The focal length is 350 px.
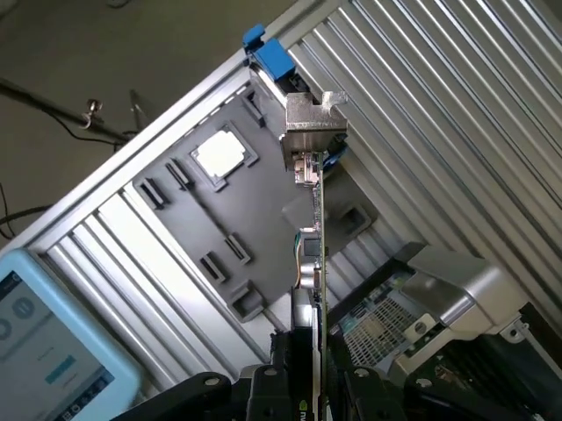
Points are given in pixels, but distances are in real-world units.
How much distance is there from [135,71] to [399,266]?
3.998 feet

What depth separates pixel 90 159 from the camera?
1249 millimetres

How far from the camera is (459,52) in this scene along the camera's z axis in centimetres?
41.8

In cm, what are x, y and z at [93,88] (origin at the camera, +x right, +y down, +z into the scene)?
(-67.8, -46.0, 124.4)

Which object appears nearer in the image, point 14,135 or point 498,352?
point 498,352

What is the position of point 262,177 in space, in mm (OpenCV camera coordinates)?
(-21, -44, 409)

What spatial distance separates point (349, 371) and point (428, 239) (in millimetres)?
349

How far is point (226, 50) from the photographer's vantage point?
123.6 cm

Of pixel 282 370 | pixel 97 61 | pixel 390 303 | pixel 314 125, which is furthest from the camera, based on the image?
pixel 97 61

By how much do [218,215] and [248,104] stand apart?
13.1cm

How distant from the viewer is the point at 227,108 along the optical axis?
1.341 feet

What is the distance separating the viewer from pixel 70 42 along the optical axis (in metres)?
1.252

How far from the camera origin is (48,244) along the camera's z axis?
41.1 centimetres

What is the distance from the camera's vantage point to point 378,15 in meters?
0.417

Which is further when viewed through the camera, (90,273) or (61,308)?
(90,273)

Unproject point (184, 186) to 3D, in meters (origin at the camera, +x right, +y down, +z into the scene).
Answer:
(-0.105, -0.031, 0.380)

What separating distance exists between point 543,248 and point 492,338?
133mm

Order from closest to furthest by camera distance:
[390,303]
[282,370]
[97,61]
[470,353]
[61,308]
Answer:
[282,370], [390,303], [61,308], [470,353], [97,61]

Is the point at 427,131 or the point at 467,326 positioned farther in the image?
the point at 427,131

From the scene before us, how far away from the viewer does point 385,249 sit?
0.418 m

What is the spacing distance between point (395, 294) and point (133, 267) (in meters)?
0.303

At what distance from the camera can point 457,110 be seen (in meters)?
0.418

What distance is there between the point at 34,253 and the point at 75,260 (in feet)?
0.136
